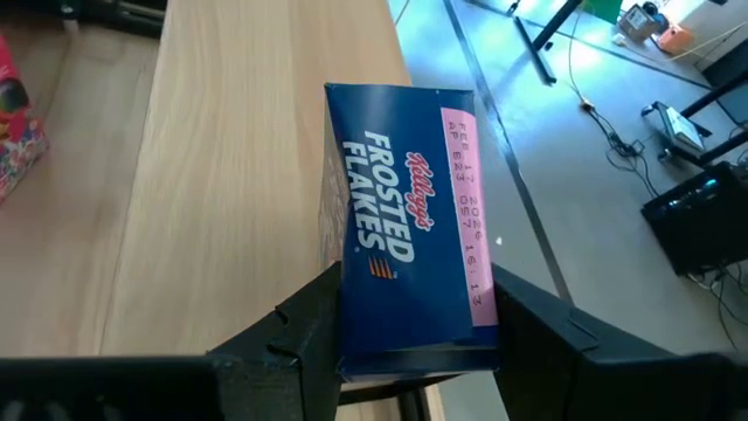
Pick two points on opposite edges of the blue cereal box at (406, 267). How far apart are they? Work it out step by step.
Real size: about 7.0 cm
Edges: (390, 87), (417, 374)
Apparent size = sqrt((417 - 390)^2 + (374 - 87)^2) = 288 px
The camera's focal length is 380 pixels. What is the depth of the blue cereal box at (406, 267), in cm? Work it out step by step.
Distance = focal length * real size / apparent size = 380 * 7.0 / 288 = 9.2 cm
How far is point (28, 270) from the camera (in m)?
0.282
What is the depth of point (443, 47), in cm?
246.9
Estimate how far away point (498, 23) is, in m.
2.985
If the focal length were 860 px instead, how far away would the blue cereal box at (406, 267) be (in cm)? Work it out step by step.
Distance = focal length * real size / apparent size = 860 * 7.0 / 288 = 20.9 cm
